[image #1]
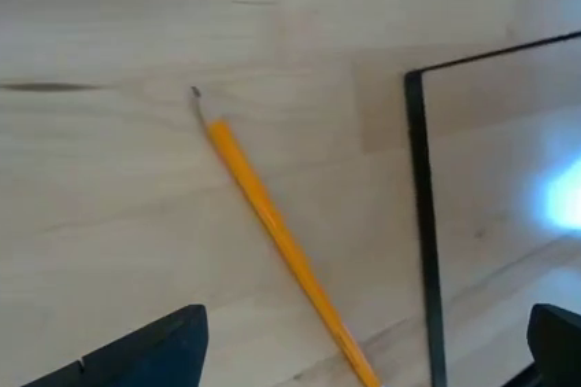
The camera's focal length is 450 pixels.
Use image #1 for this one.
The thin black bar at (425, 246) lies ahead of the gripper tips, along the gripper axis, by 14.3 cm.
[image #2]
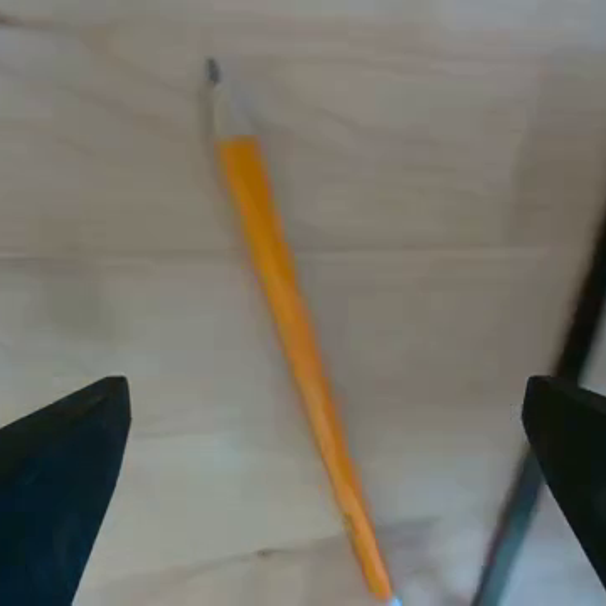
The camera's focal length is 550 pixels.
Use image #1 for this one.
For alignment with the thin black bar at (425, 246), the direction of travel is right.
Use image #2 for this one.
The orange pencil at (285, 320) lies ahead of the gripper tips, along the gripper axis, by 2.8 cm.
